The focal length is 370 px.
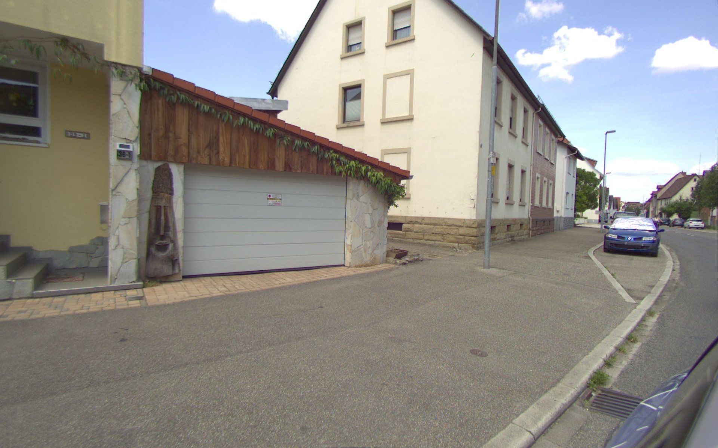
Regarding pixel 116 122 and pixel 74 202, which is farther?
pixel 74 202

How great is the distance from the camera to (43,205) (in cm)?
613

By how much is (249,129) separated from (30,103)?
3.55 meters

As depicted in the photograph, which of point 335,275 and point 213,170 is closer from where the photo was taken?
point 213,170

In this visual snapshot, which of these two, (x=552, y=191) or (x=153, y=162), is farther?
(x=552, y=191)

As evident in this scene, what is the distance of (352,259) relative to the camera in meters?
8.38

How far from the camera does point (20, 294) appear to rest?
494 cm

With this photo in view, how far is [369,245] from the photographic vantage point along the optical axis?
28.1ft

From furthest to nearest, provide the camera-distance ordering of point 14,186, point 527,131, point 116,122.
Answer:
point 527,131
point 14,186
point 116,122

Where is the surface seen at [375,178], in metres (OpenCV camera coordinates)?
(0.48, -0.89, 8.24)

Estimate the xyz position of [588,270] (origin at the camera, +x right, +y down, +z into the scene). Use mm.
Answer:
(6001, 1241, 9492)

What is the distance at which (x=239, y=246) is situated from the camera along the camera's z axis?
23.4ft

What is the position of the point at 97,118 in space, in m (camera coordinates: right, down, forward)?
(-4.43, -1.68, 6.42)

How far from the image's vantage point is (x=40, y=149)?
6.09m

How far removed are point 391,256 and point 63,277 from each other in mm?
6621

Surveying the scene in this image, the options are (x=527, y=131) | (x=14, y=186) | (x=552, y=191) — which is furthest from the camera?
(x=552, y=191)

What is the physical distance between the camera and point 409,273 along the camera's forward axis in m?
7.74

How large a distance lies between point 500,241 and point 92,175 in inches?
536

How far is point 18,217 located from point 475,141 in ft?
39.2

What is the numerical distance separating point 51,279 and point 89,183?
5.34ft

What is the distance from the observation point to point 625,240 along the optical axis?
1420cm

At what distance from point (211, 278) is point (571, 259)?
10.3 meters

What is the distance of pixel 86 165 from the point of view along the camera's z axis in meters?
6.41
